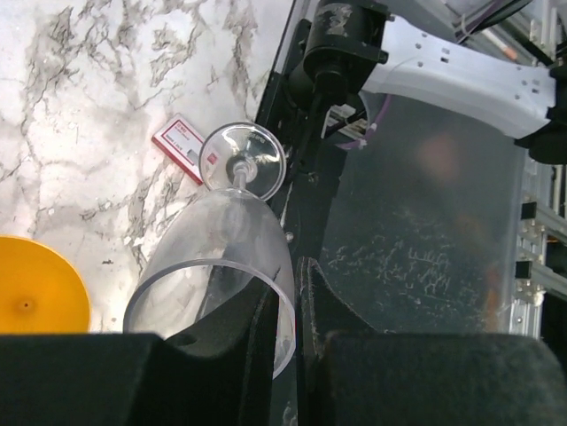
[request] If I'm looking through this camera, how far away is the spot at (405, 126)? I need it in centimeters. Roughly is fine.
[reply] 56
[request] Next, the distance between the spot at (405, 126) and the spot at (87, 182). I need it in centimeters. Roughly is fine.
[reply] 43
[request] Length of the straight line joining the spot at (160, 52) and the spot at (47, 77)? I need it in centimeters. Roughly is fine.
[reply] 11
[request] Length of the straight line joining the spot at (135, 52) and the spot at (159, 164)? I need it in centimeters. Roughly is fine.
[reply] 12
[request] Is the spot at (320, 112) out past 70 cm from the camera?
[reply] No
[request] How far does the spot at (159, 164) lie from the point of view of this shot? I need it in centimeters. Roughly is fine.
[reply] 40
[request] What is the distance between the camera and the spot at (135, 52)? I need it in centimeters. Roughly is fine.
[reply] 41
